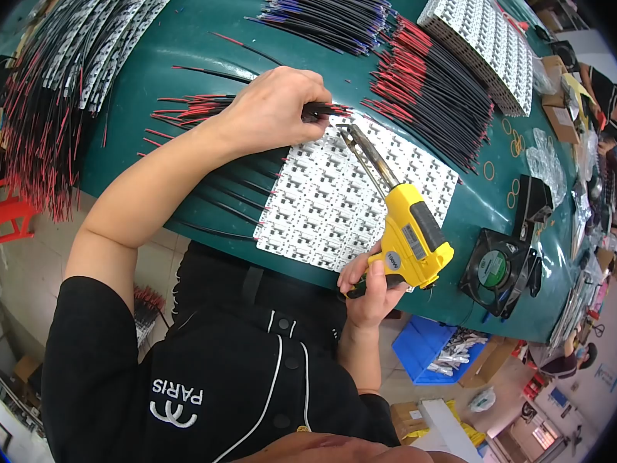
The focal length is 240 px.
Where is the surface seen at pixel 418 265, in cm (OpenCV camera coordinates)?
(9.5, 2.9, 18.9)

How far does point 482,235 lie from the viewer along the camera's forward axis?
1.109ft

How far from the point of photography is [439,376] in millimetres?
1262

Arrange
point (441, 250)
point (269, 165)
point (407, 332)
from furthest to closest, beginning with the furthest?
point (407, 332) → point (269, 165) → point (441, 250)

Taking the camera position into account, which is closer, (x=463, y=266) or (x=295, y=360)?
(x=295, y=360)

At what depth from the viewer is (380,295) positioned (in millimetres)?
220

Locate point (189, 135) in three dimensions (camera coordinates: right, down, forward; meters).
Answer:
(-0.104, -0.085, 0.177)

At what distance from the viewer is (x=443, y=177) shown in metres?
0.30

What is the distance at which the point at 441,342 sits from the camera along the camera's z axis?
1064 mm

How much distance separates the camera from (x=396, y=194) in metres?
0.20

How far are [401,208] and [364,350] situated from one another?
0.20 meters

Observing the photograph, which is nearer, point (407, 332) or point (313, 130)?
point (313, 130)

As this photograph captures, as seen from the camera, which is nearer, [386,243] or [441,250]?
[441,250]

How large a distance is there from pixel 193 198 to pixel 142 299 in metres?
1.14

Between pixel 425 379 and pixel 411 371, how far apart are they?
181 mm

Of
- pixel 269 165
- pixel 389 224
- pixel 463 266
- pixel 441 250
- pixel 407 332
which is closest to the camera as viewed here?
pixel 441 250

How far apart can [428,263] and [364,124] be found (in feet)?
0.59

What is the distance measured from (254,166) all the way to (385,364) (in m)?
1.69

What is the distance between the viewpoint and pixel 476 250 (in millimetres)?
347

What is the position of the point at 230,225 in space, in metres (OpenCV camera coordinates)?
(-0.094, -0.008, 0.277)

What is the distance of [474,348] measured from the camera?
124.1 centimetres

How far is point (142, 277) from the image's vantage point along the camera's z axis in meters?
1.11

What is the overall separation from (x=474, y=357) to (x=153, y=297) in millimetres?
2147
